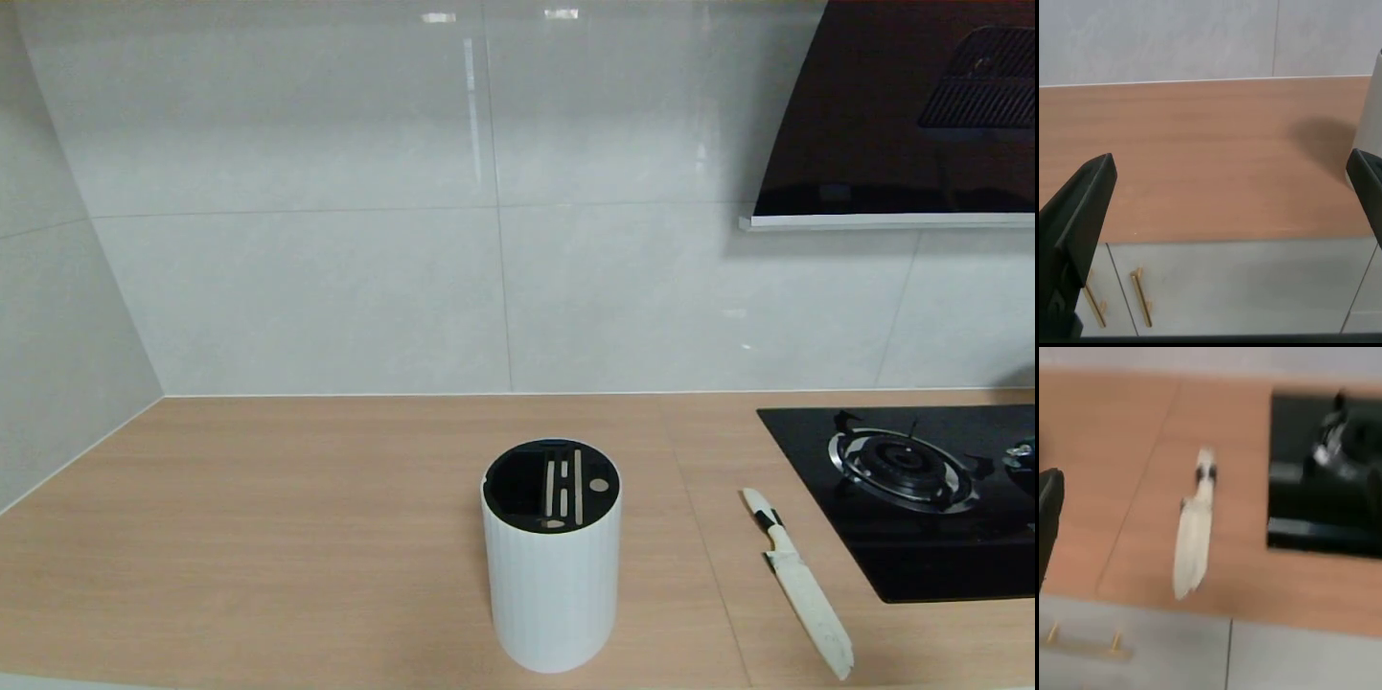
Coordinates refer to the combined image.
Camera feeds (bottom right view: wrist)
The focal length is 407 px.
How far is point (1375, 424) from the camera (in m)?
0.668
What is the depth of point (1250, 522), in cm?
53.9
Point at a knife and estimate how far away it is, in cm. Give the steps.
Position in the image: (1192, 525)
Endpoints: (1178, 522), (1210, 525)
Size in pixels = sqrt((1210 - 1178)**2 + (525 - 522)**2) = 32 px
Physical size ~ 4.2 cm
Depth = focal length * physical size / size in pixels = 407 * 4.2 / 32 = 53.4 cm
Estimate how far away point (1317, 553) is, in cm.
50.1
